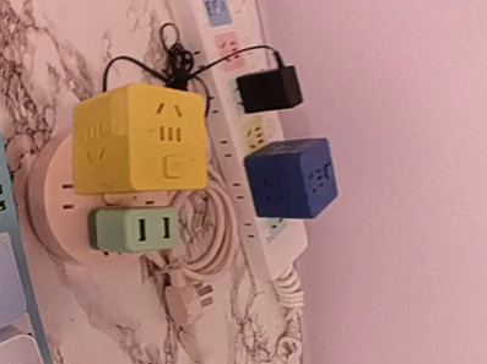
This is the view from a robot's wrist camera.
**Would the teal socket block at <117, 229> be left of centre in a horizontally flipped copy of this image? Answer in JSON.**
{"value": "no"}

**Counting pixel columns from the left edge, does the teal socket block at <117, 229> come after the middle column? Answer in JSON.**
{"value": "no"}

